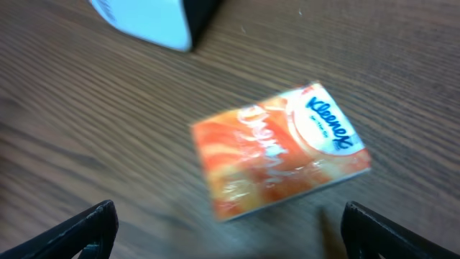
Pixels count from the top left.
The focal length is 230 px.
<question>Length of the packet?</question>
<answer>71 millimeters</answer>
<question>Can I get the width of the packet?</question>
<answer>47 millimeters</answer>
